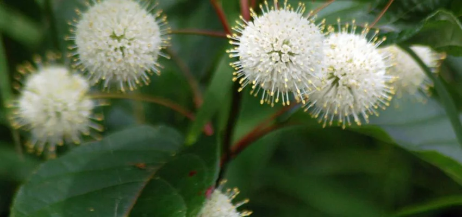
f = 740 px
Input: what length is the thin twig at pixel column 156, row 101
In millimeters, please. Leave out the unit.
Output: 46
Input: Need to know how long the white floret at pixel column 352, row 79 is before moving on. In millimeters, please. Leave out the unit.
Output: 32
